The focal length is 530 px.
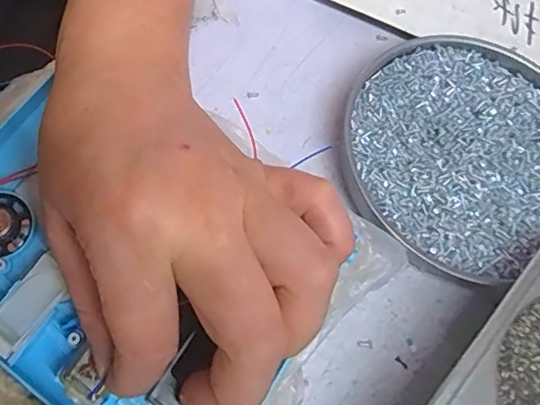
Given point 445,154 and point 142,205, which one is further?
point 445,154

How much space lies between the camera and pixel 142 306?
0.541 feet

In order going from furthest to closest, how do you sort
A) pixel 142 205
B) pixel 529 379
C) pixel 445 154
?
pixel 445 154, pixel 529 379, pixel 142 205

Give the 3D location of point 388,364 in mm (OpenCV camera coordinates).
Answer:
(53, 76, 287)

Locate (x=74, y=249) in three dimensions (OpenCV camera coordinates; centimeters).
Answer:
(-7.1, 1.7, 18.8)

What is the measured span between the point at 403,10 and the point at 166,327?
0.256 m

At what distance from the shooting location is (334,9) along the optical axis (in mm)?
343

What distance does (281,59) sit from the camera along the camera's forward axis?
323 mm

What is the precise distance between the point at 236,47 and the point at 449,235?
155 millimetres

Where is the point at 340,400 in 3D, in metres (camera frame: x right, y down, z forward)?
(0.030, 0.090, 0.277)

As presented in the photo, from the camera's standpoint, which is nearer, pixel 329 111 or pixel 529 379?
pixel 529 379

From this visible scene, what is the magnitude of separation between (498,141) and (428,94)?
0.044 meters

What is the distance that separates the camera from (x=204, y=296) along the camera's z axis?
16.4 cm

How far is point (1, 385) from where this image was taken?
204 millimetres

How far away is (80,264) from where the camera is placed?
18.9cm

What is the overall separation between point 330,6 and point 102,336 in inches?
9.89

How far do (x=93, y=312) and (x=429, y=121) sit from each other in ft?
0.703

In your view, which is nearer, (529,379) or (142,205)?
(142,205)

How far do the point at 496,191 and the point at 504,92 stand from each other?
0.061m

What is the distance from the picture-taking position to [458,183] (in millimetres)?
308

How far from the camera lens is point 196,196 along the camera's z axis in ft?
0.556

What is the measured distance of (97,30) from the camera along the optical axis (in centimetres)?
20.1

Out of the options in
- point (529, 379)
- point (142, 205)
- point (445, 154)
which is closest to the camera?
point (142, 205)
